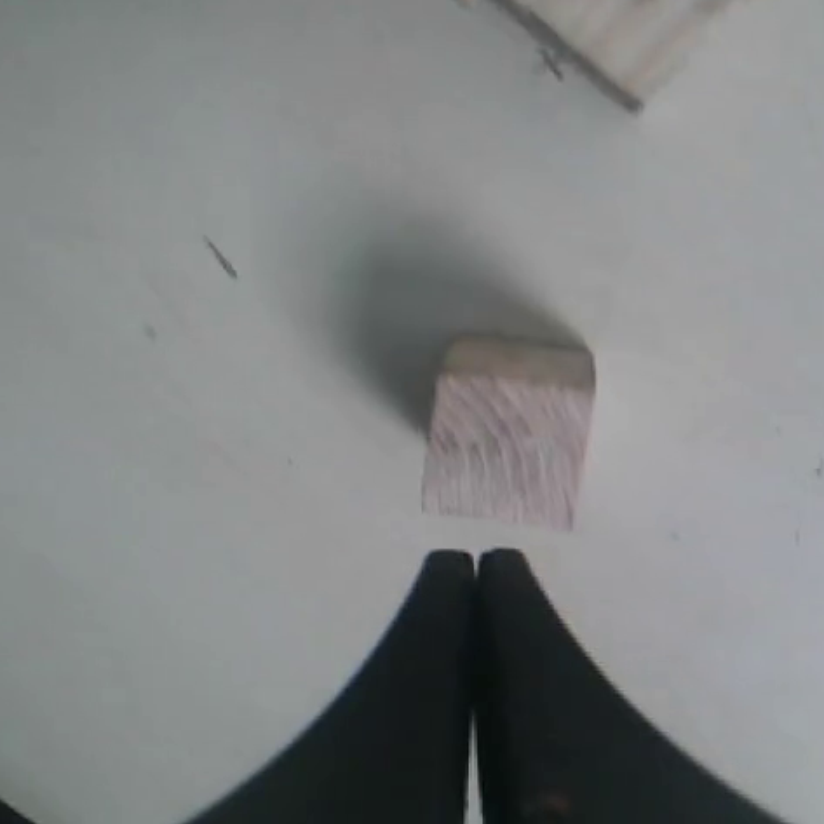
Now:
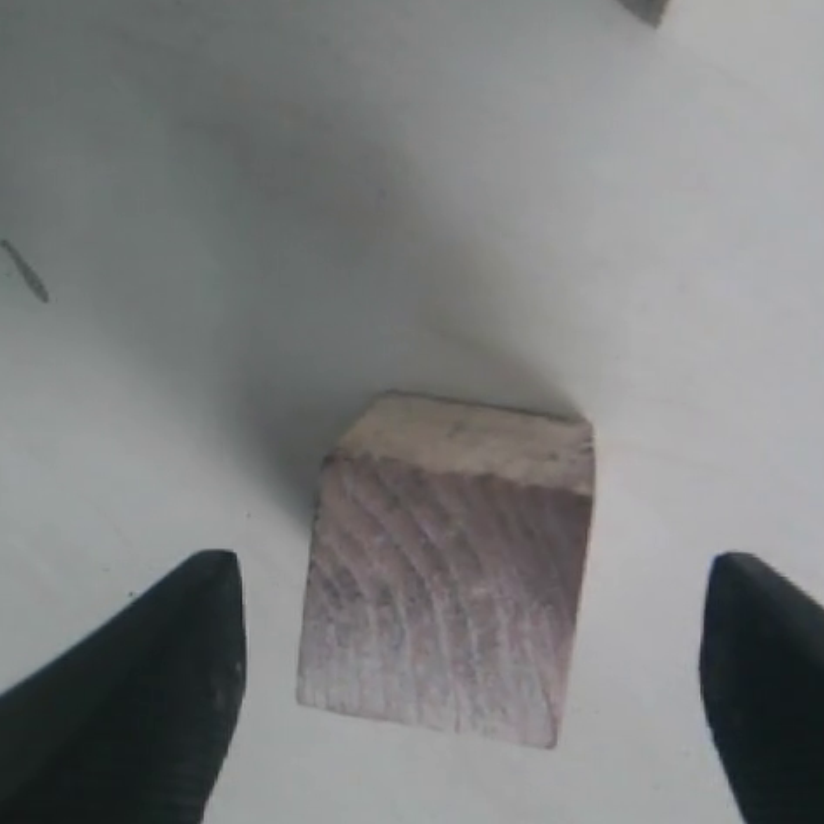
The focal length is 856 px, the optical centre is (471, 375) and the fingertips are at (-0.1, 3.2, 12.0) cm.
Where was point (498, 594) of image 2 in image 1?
[539, 446]
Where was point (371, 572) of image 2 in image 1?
[466, 434]
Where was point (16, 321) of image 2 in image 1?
[217, 293]
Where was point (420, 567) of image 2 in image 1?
[494, 431]
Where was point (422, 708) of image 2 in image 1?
[495, 510]
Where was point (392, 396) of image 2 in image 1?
[468, 336]
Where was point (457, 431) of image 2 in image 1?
[512, 356]
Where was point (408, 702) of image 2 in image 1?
[487, 507]
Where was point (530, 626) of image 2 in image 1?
[558, 463]
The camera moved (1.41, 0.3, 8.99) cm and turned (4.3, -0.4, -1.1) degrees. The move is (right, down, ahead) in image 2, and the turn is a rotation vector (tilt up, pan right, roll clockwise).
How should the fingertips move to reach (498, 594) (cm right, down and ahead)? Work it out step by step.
In image 1: (539, 446)
Lens distortion: small
Corrected for the turn = (539, 446) rotated by (-4.3, 0.4, 1.1) degrees = (544, 513)
Parallax in y = 513 - 594 = -81 px
Pixels from centre = 513 - 375 = 138 px
Depth = (focal length × move down - pixels from centre × move ahead) / parallax = (856 × 0.3 - 138 × 8.99) / (-81) = (256.8 - 1240.62) / (-81) = -983.82 / (-81) = 12.1 cm
Right of the camera = (x - centre x) × depth / focal length = (498 - 471) × 12.1 / 856 = 0.4 cm
Down from the camera = (y - centre y) × depth / focal length = (594 - 375) × 12.1 / 856 = 3.1 cm
Offset = (right, down, depth) - fingertips = (0.4, 3.1, 12.1) - (-0.1, 3.2, 12.0) = (0.5, -0.1, 0.1) cm
If I closed now, would that point be between the fingertips? yes
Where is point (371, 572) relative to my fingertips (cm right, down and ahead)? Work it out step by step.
In image 1: (466, 434)
Lens distortion: small
Corrected for the turn = (466, 434) rotated by (-4.3, 0.4, 1.1) degrees = (470, 499)
Parallax in x = 470 - 371 = 99 px
Pixels from centre = 470 - 471 = -1 px
Depth = (focal length × move right - pixels from centre × move ahead) / parallax = (856 × 1.41 - (-1) × 8.99) / 99 = (1206.96 - (-8.99)) / 99 = 1215.95 / 99 = 12.3 cm
Right of the camera = (x - centre x) × depth / focal length = (371 - 471) × 12.3 / 856 = -1.4 cm
Down from the camera = (y - centre y) × depth / focal length = (572 - 375) × 12.3 / 856 = 2.8 cm
Offset = (right, down, depth) - fingertips = (-1.4, 2.8, 12.3) - (-0.1, 3.2, 12.0) = (-1.3, -0.4, 0.3) cm
If I closed now, would that point be between the fingertips? yes
